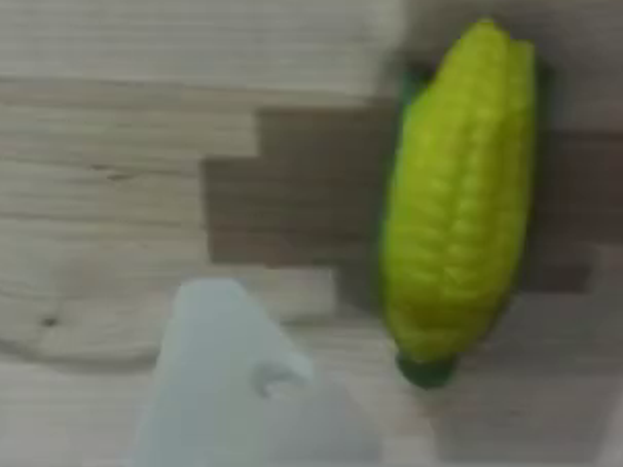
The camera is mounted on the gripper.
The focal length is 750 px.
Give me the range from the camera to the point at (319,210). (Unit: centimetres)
19.9 cm from the camera.

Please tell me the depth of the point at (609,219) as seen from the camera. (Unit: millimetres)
I'd estimate 197 mm.

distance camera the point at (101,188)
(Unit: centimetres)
It's 19.8 cm away.

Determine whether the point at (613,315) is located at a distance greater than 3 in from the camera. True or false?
True

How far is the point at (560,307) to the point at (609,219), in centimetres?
I get 3.2 cm.

